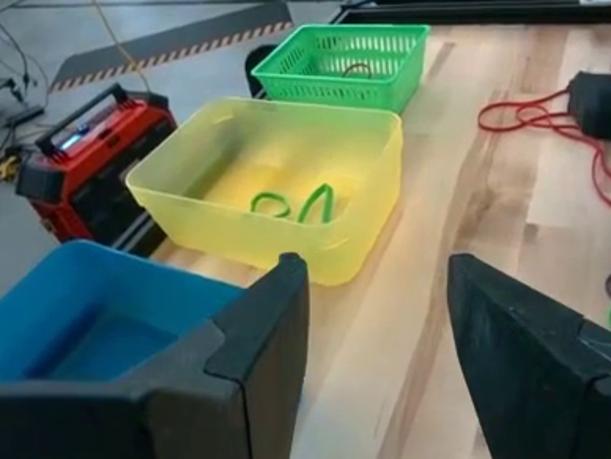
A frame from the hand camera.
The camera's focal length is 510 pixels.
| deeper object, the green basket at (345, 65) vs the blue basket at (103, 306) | The green basket. |
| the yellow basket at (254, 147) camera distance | 47 centimeters. |
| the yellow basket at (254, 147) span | 20 centimeters. |
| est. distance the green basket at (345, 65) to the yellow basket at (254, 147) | 16 centimeters. |
